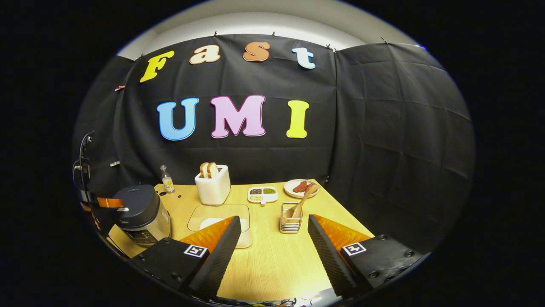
Operator: Estimate the camera's range to the light wooden table at x=272, y=260.
Robot: 29.9 cm
Operator: How far is it from the point at x=324, y=190 over to the black cloth wall at x=383, y=140?
Robot: 57.0 cm
Operator: I want to know how far the black cloth wall at x=383, y=140 is from the camera.
Robot: 69.8 cm
Operator: What is the depth value of the point at x=276, y=232?
Robot: 43.9 cm
Operator: Would you say the point at x=197, y=148 or the point at x=305, y=154 is farther from the camera?
Robot: the point at x=305, y=154
Operator: Please identify which of the point at x=324, y=190 and the point at x=305, y=246 is nearest the camera.
Robot: the point at x=305, y=246
